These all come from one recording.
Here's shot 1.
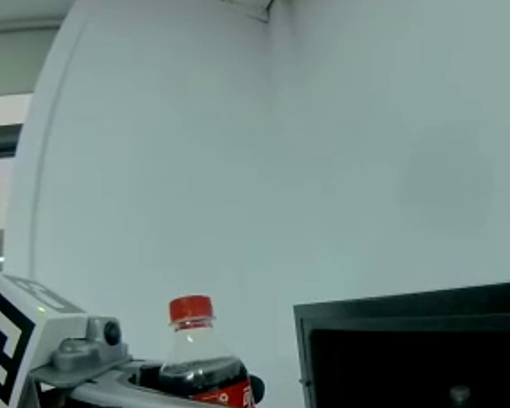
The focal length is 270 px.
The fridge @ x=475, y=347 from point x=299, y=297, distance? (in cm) 67 centimeters
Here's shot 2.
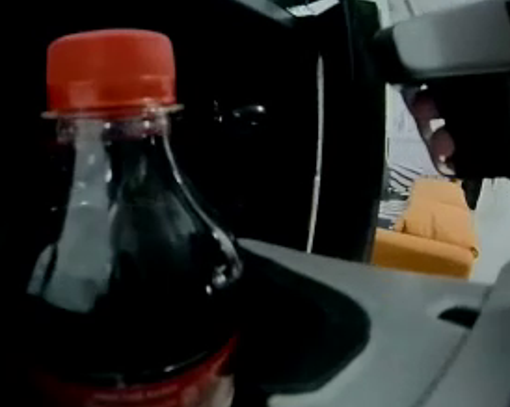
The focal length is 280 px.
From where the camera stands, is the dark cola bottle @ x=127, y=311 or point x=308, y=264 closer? The dark cola bottle @ x=127, y=311
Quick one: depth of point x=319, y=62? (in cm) 25 centimeters
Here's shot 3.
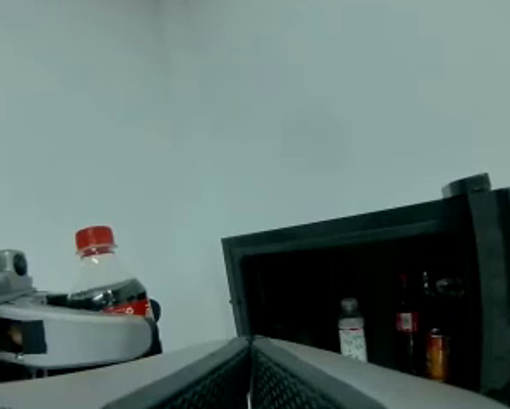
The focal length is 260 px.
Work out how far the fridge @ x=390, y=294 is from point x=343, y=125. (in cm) 46 centimeters
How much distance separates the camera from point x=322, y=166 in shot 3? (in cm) 73 centimeters
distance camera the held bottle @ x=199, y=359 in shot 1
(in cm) 15 centimeters
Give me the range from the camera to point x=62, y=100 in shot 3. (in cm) 80 centimeters
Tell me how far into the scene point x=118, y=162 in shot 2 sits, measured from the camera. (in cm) 8 centimeters
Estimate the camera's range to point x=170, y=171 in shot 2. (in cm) 9 centimeters
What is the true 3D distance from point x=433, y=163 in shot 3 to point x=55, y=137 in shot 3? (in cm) 116 centimeters
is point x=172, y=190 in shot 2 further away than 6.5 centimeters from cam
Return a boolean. True
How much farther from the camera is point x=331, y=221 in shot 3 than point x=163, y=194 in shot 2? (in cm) 23 centimeters
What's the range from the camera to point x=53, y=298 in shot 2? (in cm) 7 centimeters
